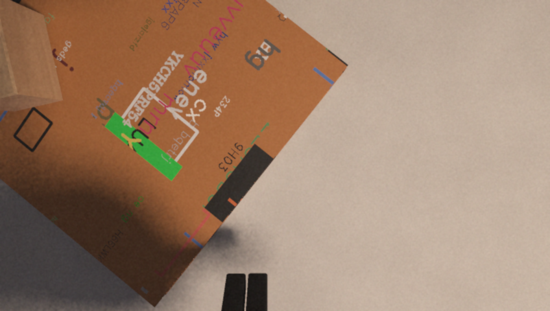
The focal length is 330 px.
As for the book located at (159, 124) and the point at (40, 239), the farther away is the point at (40, 239).
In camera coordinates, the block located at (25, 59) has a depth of 14.7 centimeters.
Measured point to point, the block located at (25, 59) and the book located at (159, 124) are 6.2 centimeters apart.
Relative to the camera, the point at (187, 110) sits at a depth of 16.0 centimeters.
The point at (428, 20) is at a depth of 16.1 centimeters.
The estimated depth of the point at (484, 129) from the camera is 16.2 centimeters.
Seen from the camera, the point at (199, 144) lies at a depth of 16.1 centimeters.
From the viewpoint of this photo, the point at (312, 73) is 15.4 centimeters away.
